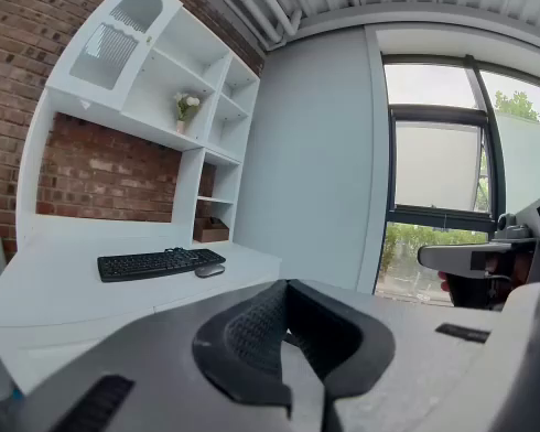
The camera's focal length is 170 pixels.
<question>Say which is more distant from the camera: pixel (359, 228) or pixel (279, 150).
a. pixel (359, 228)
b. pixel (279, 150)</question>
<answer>b. pixel (279, 150)</answer>
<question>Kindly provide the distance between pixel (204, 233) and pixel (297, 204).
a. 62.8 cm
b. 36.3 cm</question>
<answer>a. 62.8 cm</answer>
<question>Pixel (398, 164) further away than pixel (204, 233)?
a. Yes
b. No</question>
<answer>a. Yes</answer>
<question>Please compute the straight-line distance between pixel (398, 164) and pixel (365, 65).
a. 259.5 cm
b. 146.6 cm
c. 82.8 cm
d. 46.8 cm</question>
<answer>c. 82.8 cm</answer>
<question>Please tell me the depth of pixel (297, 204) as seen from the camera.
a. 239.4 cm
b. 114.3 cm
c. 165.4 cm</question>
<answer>b. 114.3 cm</answer>
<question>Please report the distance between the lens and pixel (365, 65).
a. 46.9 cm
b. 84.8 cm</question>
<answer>b. 84.8 cm</answer>
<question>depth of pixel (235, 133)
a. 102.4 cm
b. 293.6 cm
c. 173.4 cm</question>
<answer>a. 102.4 cm</answer>
